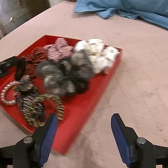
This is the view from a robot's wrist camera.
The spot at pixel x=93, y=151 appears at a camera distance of 162 millimeters.
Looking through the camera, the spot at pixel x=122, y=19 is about 458 millimeters away.
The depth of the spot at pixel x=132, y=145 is 71 millimeters.
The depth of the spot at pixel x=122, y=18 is 464 millimeters.
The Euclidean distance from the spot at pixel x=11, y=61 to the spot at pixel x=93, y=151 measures 205 millimeters.
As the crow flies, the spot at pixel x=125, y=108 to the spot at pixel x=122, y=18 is 423 millimeters.
